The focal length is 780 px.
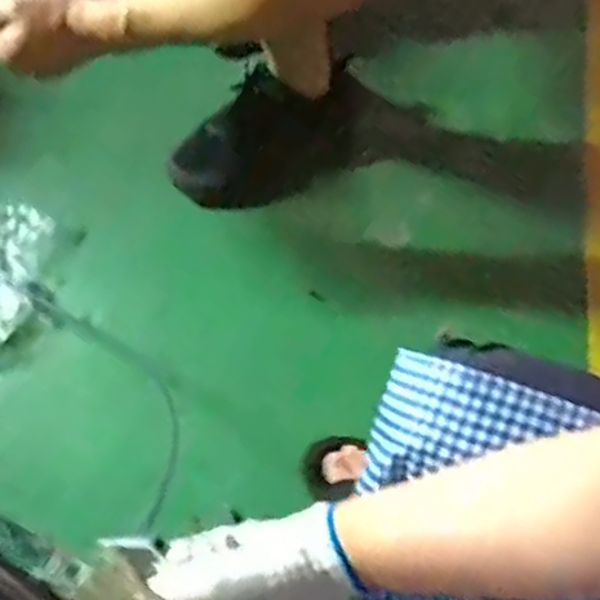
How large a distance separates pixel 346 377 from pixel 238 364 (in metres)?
0.152

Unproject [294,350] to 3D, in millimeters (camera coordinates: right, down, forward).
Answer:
(-6, 72, 1101)

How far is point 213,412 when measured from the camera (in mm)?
1078

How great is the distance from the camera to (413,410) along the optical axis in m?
0.507

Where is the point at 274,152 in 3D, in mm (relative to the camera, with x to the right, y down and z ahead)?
(-36, -216, 1182)

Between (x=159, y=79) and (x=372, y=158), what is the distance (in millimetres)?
332

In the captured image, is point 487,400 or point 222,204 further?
point 222,204

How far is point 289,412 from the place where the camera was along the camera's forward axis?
1.085m

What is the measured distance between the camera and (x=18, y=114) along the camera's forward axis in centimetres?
116.8

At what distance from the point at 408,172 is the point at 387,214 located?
7.3 centimetres

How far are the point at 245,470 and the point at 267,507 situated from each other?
5.8 cm

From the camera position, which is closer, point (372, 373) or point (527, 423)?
point (527, 423)

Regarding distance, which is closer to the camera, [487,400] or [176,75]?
[487,400]

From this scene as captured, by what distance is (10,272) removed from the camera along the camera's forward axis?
1.130 m

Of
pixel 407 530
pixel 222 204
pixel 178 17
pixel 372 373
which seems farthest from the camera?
pixel 222 204

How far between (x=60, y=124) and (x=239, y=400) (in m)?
0.480

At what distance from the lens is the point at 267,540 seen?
18.57 inches

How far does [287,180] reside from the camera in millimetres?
1204

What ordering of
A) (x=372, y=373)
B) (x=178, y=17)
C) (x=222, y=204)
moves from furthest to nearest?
(x=222, y=204), (x=372, y=373), (x=178, y=17)

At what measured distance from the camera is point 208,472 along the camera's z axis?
104.6 centimetres

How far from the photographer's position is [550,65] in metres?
1.174

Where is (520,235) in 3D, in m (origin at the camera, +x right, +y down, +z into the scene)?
(0.346, -0.101, 1.206)

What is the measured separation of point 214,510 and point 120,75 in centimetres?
63.2
